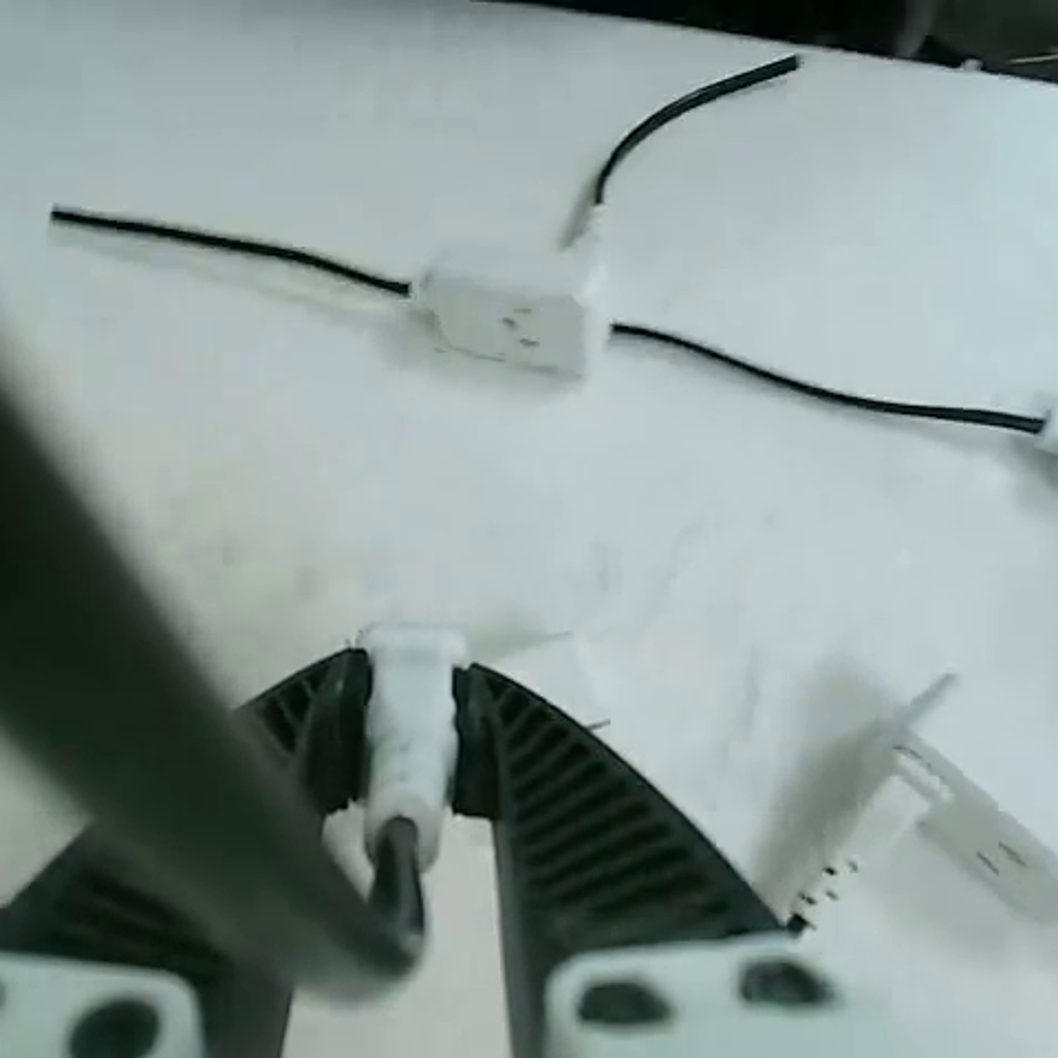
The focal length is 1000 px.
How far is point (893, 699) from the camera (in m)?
0.231
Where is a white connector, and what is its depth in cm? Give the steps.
Pixel: (413, 737)
Opposite edges: (366, 742), (456, 751)
Apparent size = sqrt((456 - 366)^2 + (751 - 742)^2) = 90 px
Physical size: about 1.0 cm
Depth = focal length * physical size / apparent size = 1000 * 1.0 / 90 = 11.1 cm
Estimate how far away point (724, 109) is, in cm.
33.8
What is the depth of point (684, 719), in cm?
23.2
